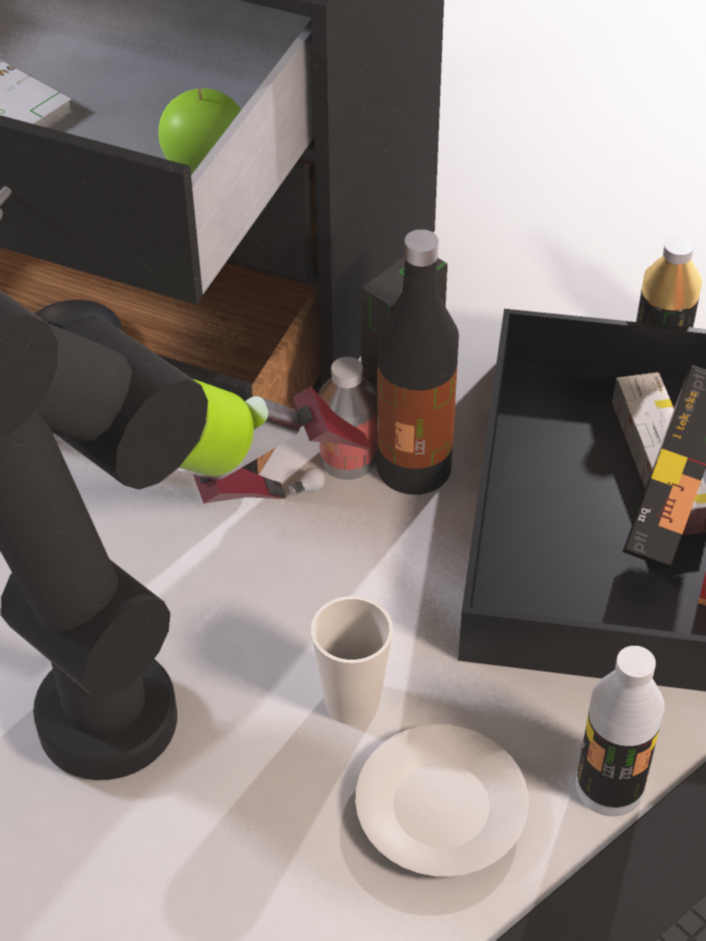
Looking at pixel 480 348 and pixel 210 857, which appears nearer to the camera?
pixel 210 857

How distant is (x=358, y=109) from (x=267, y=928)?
0.744m

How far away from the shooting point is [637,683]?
1.304m

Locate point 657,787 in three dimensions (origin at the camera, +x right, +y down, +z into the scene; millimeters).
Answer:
(265, 276, 1449)

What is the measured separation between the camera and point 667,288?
67.03 inches

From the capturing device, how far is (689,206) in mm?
1968

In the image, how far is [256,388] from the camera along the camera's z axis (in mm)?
1596

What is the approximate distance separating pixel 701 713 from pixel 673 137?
846 mm

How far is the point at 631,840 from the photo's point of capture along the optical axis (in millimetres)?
1401

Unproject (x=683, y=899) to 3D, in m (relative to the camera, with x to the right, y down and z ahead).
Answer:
(0.271, 0.352, 1.365)

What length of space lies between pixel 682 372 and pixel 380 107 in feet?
1.420

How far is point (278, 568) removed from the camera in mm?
1611

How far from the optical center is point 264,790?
1.448 m

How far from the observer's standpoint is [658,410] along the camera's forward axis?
1.690 m

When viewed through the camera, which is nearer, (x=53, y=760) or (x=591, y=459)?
(x=53, y=760)

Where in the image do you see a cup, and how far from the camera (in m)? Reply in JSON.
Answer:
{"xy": [352, 640], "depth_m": 1.483}

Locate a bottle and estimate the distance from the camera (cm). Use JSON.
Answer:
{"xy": [620, 735], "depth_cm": 133.6}

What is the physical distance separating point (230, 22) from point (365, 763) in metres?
0.691

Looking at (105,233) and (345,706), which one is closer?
(105,233)
